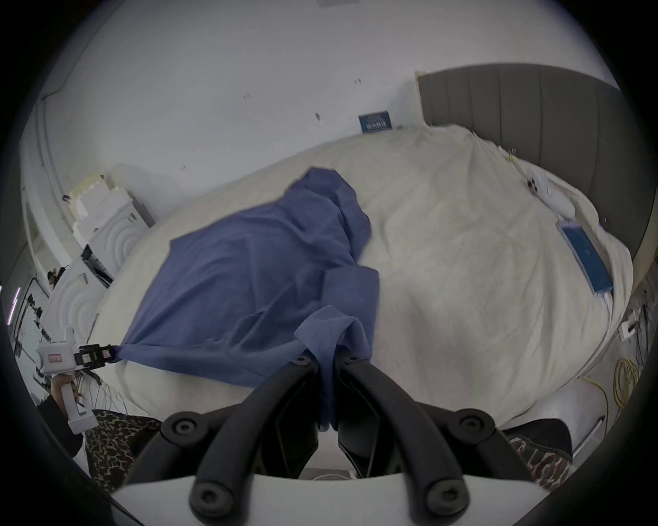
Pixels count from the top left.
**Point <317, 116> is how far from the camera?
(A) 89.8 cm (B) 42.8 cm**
A

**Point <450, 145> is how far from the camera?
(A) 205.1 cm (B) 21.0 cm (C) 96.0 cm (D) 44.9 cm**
D

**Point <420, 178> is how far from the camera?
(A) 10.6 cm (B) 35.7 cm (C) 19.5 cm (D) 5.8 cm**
B

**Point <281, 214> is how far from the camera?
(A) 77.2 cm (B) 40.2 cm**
B

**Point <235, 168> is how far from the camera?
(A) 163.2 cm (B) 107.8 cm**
B

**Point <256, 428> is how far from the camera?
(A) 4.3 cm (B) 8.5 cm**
A

